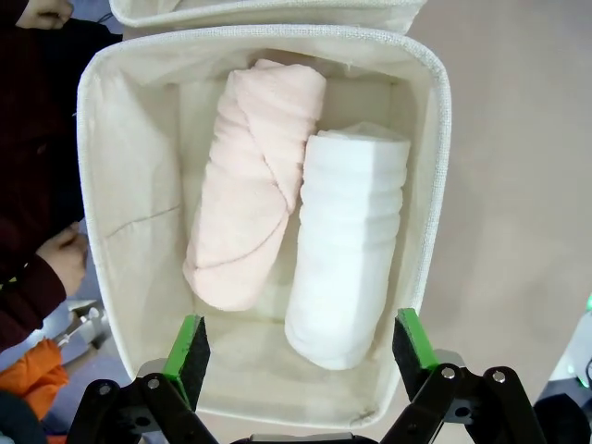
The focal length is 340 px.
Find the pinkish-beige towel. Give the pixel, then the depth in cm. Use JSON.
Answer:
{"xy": [254, 177], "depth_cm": 24.4}

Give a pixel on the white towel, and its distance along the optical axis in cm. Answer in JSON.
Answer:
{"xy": [347, 240], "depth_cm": 24.6}

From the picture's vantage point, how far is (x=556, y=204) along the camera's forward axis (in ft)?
0.946

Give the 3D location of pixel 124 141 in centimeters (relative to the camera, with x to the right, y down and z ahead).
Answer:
(-12.4, -6.2, 21.7)

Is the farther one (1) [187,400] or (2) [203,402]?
(2) [203,402]

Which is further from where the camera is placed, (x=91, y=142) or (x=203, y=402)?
(x=203, y=402)

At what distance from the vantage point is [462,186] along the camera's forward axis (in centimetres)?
29.6

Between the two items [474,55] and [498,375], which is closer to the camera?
[498,375]

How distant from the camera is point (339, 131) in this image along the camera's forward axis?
0.789ft

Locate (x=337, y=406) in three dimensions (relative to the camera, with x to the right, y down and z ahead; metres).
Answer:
(0.036, 0.154, 0.259)

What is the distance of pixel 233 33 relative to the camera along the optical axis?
14.8cm

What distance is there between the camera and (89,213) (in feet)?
0.631

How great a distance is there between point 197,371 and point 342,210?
0.517ft

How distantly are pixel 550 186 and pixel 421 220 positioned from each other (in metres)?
0.227

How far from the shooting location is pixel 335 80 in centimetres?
27.3

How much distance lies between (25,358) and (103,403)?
1.696 meters

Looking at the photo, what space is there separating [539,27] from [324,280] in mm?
332

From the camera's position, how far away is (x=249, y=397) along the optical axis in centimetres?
26.4

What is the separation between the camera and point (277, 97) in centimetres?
22.2
